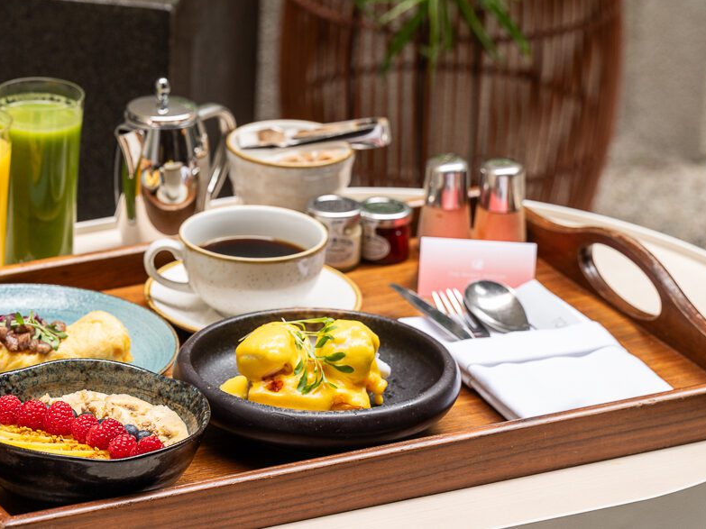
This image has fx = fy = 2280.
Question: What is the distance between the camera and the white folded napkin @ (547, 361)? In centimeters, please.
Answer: 164 centimeters.

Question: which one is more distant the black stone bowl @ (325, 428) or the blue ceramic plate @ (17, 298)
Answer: The blue ceramic plate.

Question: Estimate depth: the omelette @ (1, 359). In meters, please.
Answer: 1.60 meters.

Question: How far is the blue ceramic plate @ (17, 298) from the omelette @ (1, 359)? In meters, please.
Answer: 0.15 meters.

